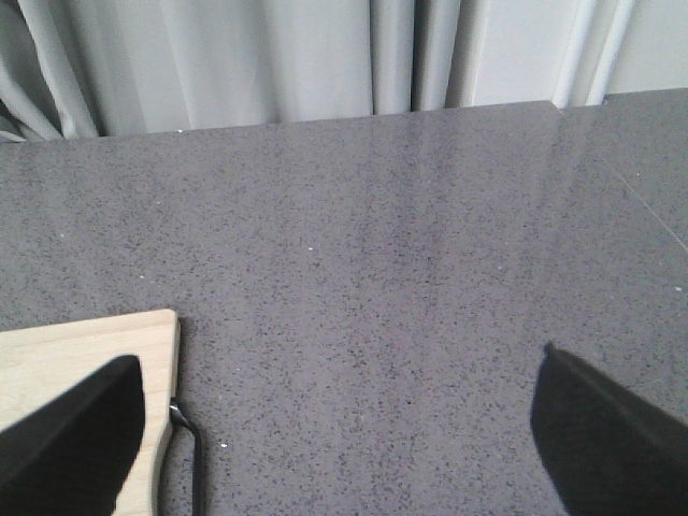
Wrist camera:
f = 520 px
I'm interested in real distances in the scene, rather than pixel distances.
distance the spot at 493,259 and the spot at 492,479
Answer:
Looks like 20.9 cm.
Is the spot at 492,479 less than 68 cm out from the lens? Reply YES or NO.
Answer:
YES
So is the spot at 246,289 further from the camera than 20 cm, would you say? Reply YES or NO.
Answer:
YES
